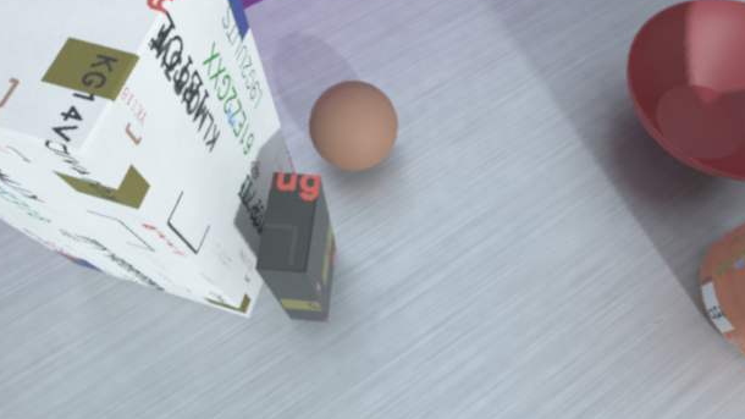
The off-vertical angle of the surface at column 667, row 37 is 38 deg.
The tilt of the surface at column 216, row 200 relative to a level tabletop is 90 deg.
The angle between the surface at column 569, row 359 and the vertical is 90 deg.
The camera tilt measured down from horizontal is 68 deg.
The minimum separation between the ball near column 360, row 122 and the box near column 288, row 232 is 3.4 centimetres.
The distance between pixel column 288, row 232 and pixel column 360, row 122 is 8.1 centimetres.
